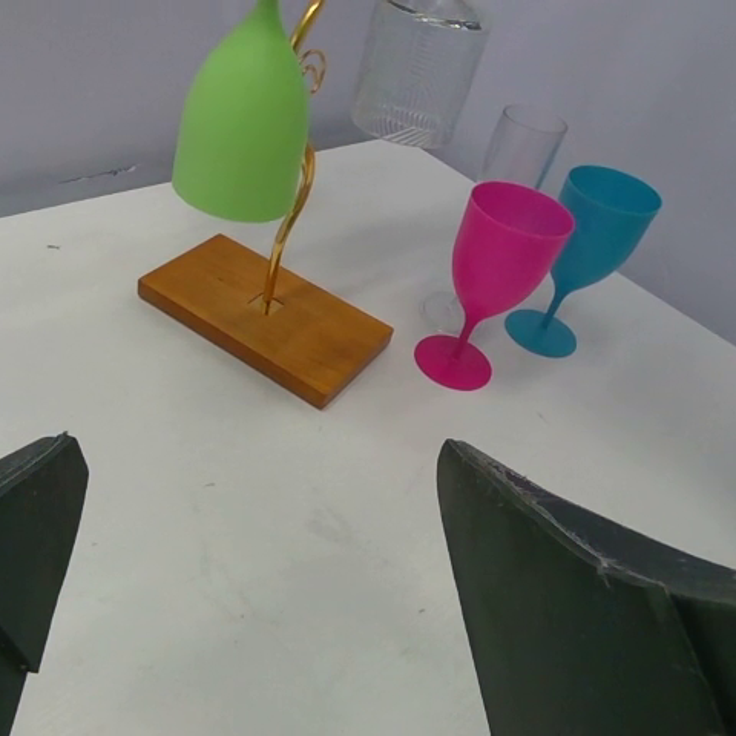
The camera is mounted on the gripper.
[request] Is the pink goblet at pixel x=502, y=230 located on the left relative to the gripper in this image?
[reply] No.
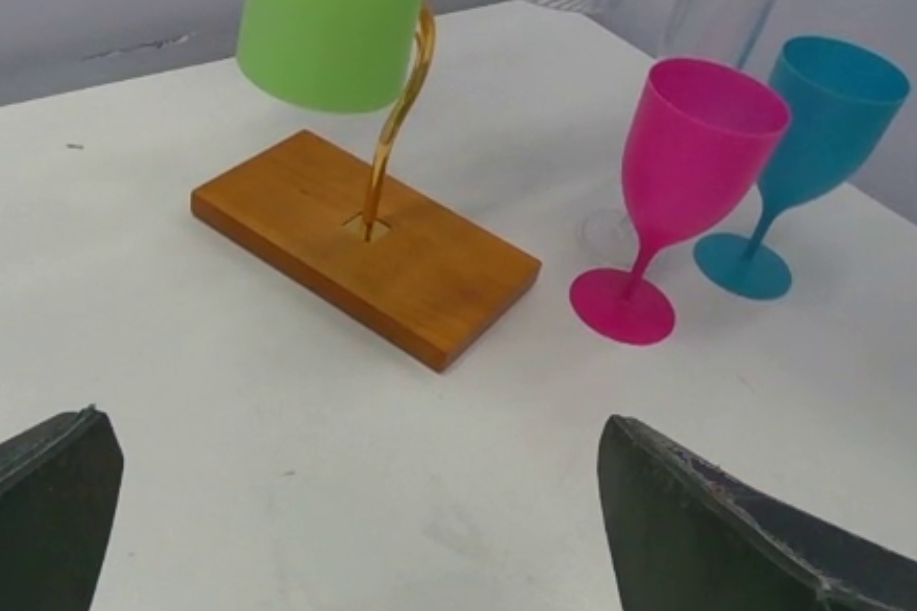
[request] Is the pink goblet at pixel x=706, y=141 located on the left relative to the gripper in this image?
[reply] No.
